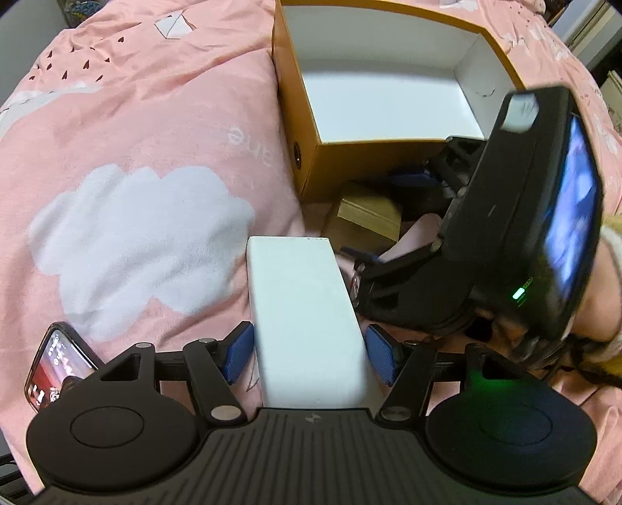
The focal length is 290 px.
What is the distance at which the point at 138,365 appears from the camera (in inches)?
3.17

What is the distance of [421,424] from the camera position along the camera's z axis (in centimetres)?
5.7

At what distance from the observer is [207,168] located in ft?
0.614

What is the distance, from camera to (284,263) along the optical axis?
0.540ft

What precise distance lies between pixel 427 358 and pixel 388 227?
6.78 inches

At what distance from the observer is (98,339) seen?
12.3 cm

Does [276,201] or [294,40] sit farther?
[294,40]

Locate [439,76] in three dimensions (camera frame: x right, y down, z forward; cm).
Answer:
(20.0, -28.8, 35.8)

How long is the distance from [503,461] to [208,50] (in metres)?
0.406

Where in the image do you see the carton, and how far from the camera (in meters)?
(373, 167), 0.237 meters

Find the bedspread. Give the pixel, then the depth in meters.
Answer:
(136, 175), 0.161 meters

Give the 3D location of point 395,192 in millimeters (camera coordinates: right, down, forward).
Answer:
(79, -64, 264)

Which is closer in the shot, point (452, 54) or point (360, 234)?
point (360, 234)

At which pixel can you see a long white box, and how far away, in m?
[307, 315], 0.140 m

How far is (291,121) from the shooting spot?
0.238 meters

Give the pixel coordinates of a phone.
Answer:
[58,365]

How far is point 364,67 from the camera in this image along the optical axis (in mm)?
342

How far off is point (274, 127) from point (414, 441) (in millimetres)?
269

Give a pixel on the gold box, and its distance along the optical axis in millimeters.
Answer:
(369, 218), 244 millimeters

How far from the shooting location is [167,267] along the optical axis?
15.2 cm

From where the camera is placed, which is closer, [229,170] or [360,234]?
[229,170]

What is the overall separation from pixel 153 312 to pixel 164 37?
376 mm
